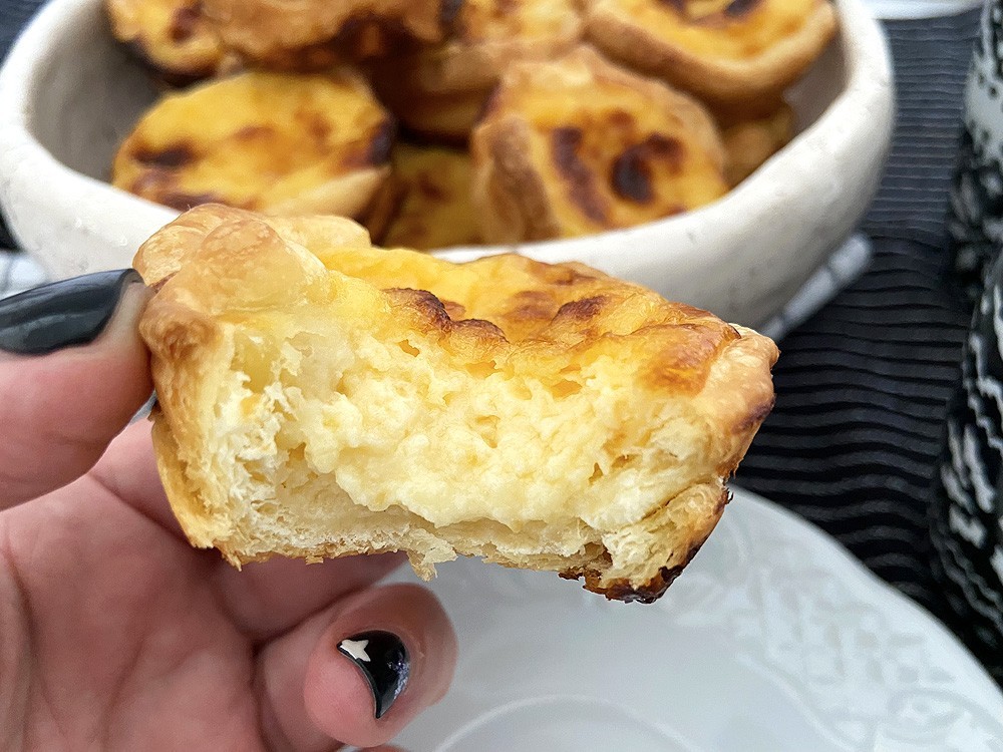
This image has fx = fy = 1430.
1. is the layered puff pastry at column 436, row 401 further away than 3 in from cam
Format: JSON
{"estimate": true}
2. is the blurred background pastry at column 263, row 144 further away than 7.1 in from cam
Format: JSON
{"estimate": true}
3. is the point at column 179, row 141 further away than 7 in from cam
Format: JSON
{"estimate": true}
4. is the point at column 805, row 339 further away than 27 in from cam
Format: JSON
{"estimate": false}
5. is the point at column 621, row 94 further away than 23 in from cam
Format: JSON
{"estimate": false}
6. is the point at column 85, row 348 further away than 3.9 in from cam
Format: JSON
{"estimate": true}
